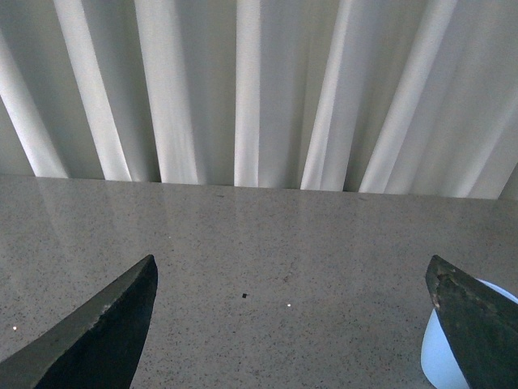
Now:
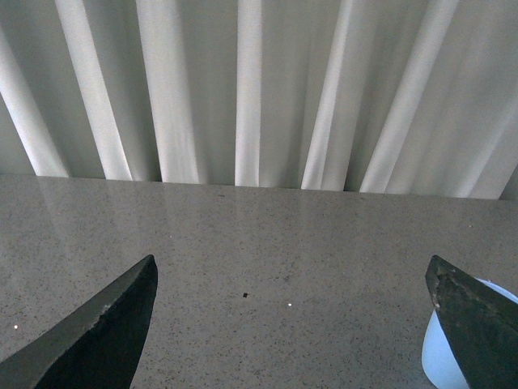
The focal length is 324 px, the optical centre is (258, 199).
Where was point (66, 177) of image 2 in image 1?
[65, 177]
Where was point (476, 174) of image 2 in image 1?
[475, 174]
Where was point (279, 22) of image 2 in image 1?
[278, 22]
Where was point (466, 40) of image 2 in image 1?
[465, 40]
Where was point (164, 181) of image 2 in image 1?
[163, 181]
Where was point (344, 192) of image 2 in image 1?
[343, 192]
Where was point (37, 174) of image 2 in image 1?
[36, 175]
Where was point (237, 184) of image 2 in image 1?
[236, 184]
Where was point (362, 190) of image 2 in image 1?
[361, 191]
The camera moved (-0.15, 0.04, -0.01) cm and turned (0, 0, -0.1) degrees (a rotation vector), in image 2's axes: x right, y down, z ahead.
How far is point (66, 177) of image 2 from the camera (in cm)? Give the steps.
Same point in image 1: (65, 177)
Lens distortion: small
Without the rotation = (65, 177) rotated by (0, 0, 0.1) degrees = (65, 177)
Shift in x = 65 - 66 = -1 px, too small to triangulate
Estimated depth ≈ 67.4 cm
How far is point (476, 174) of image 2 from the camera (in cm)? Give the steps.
Same point in image 1: (475, 174)
Lens distortion: small
Without the rotation = (475, 174) rotated by (0, 0, 0.1) degrees = (475, 174)
Shift in x = 475 - 476 = -1 px, too small to triangulate
Estimated depth ≈ 60.9 cm
